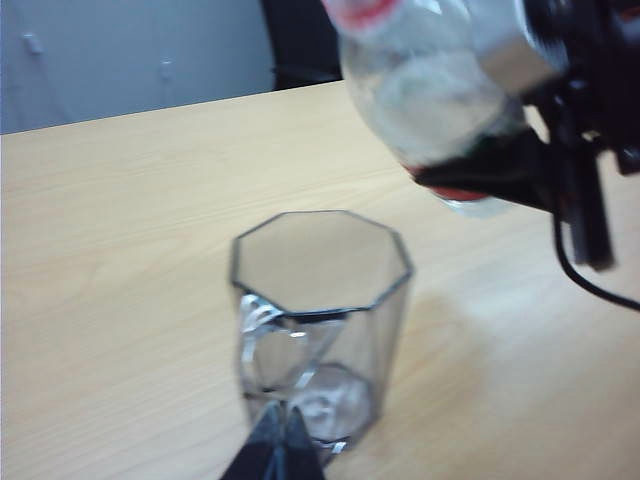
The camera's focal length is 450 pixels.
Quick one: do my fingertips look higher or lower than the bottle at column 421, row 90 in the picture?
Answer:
lower
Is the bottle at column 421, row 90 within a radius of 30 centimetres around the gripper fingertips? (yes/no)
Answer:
yes
